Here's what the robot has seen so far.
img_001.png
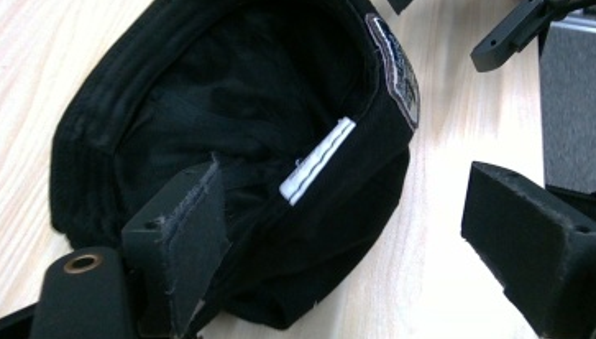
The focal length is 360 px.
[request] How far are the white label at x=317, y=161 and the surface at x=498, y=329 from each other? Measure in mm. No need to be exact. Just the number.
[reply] 144
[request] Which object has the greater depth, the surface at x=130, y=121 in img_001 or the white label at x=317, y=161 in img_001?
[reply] surface at x=130, y=121 in img_001
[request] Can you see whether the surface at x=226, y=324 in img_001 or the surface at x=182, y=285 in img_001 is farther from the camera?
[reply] surface at x=226, y=324 in img_001
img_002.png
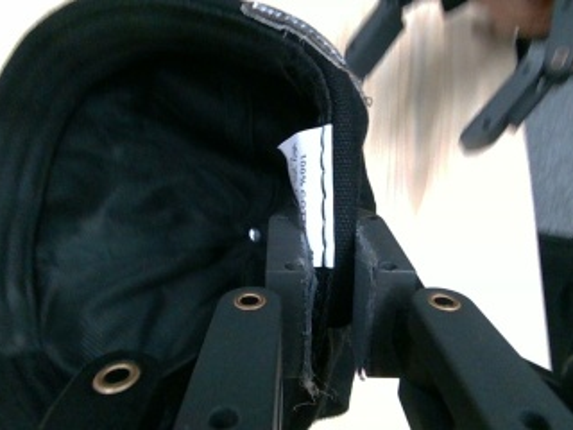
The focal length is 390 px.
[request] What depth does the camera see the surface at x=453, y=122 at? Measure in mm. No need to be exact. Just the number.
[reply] 245
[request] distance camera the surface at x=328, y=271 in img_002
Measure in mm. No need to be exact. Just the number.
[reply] 93
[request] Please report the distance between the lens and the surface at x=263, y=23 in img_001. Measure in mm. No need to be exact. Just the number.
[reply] 229
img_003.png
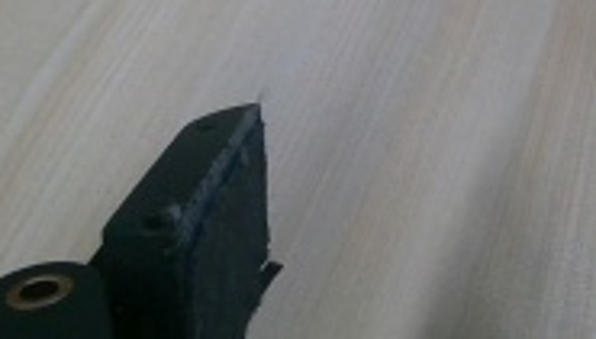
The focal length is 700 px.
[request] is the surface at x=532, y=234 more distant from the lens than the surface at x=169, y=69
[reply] no
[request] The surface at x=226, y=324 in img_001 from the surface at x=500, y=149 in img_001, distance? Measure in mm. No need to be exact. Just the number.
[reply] 195
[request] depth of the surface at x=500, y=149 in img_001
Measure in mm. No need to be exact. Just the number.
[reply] 222
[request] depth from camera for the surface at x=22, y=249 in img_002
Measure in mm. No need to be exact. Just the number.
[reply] 184
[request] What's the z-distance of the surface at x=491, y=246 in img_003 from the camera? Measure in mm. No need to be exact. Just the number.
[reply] 156
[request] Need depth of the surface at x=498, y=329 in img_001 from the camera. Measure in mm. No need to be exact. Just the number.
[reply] 180
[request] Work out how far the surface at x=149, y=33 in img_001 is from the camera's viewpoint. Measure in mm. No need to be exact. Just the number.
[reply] 226
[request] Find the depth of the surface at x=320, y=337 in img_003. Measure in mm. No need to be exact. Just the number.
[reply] 153
